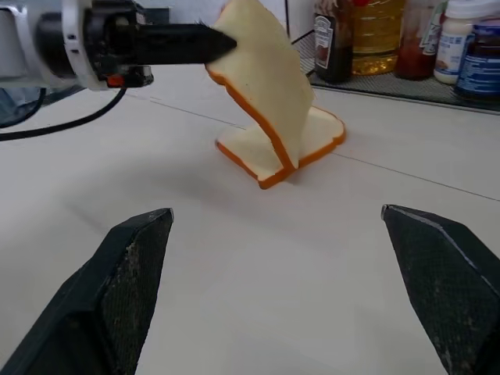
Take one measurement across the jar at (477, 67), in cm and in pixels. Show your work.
Actual span ≈ 8.0 cm
Endpoints: (477, 25), (477, 99)
Span in pixels = 99 − 25 = 74 px
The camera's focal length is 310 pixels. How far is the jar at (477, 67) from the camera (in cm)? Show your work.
Depth = focal length × actual span / span in pixels = 310 × 8.0 / 74 = 33.5 cm
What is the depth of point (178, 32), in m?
0.223
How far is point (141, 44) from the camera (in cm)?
22.3
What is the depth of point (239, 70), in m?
0.238
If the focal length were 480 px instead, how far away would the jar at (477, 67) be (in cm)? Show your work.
Depth = focal length × actual span / span in pixels = 480 × 8.0 / 74 = 51.9 cm
